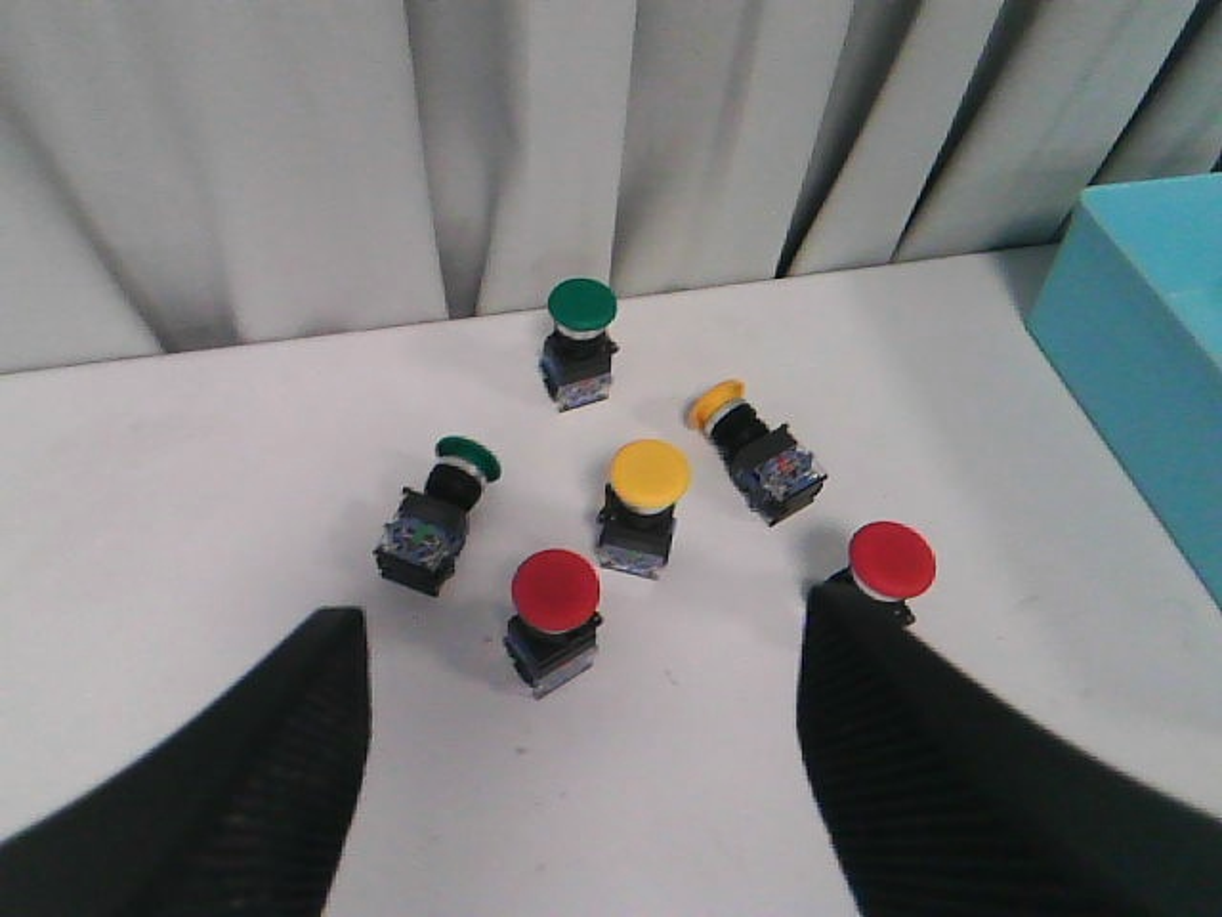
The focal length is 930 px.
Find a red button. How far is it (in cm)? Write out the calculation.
Location: (554, 581)
Endpoints: (512, 591), (598, 591)
Size in pixels = 598 - 512 = 86 px
Real size ≈ 3.7 cm
Depth = focal length · real size / size in pixels = 930 · 3.7 / 86 = 40.0 cm
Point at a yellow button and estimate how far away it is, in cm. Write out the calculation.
Location: (652, 472)
Endpoints: (610, 475), (690, 475)
Size in pixels = 690 - 610 = 80 px
Real size ≈ 3.7 cm
Depth = focal length · real size / size in pixels = 930 · 3.7 / 80 = 43.0 cm
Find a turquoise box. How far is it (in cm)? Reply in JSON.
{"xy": [1127, 316], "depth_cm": 52.0}
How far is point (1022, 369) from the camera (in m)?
0.591
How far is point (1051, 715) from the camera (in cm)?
45.6
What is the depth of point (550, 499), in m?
0.513
